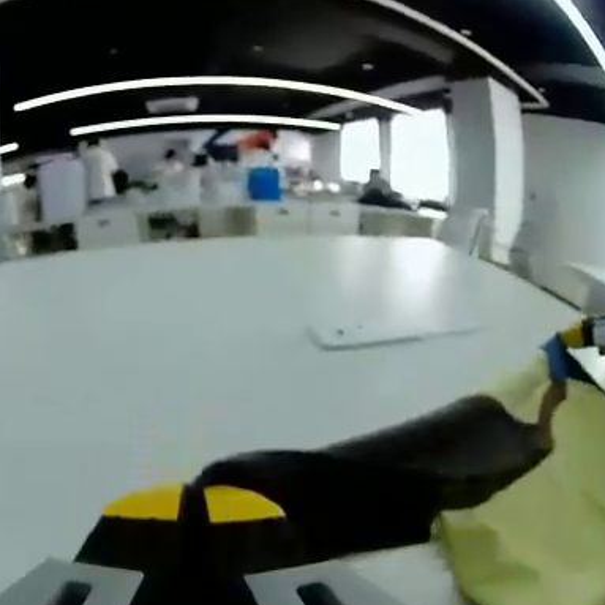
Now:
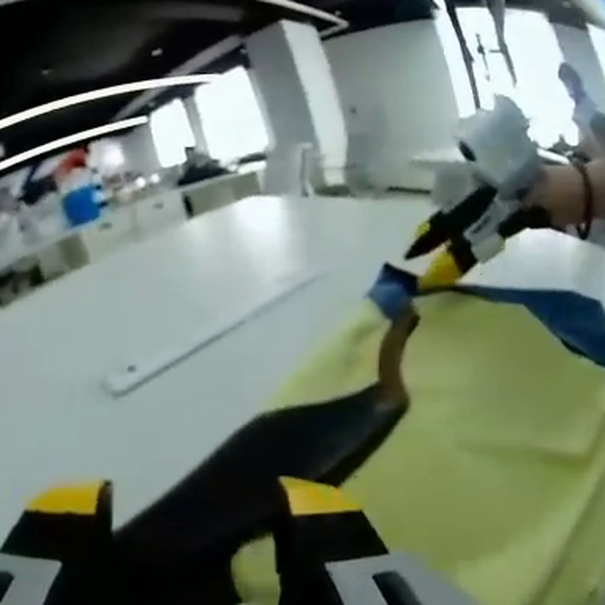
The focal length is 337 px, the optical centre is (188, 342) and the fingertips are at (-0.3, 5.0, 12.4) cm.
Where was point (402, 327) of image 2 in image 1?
[554, 394]
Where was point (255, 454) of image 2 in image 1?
[471, 424]
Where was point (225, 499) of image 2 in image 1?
[437, 451]
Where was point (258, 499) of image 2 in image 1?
[464, 461]
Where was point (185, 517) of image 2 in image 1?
[405, 454]
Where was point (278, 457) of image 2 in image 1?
[478, 436]
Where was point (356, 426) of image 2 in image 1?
[523, 444]
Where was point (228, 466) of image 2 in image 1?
[446, 426]
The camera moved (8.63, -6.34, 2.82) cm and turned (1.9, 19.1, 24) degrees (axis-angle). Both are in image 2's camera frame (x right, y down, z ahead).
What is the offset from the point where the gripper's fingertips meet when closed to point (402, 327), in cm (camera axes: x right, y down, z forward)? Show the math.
Same point in image 1: (554, 394)
Lens distortion: too large to triangulate
Estimated depth ≈ 24.9 cm
Right of the camera ≈ 18.4 cm
Down from the camera ≈ -1.3 cm
From the fingertips = (right, down, depth) − fingertips = (18.4, -1.3, 24.9) − (-0.3, 5.0, 12.4) = (18.7, -6.3, 12.5) cm
Would the fingertips close on that exact spot? no
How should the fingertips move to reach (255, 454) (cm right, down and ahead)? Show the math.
Same point in image 1: (471, 424)
Lens distortion: too large to triangulate
Estimated depth ≈ 17.6 cm
Right of the camera ≈ 3.7 cm
Down from the camera ≈ 6.1 cm
From the fingertips = (right, down, depth) − fingertips = (3.7, 6.1, 17.6) − (-0.3, 5.0, 12.4) = (4.0, 1.1, 5.2) cm
Would the fingertips close on that exact spot? no
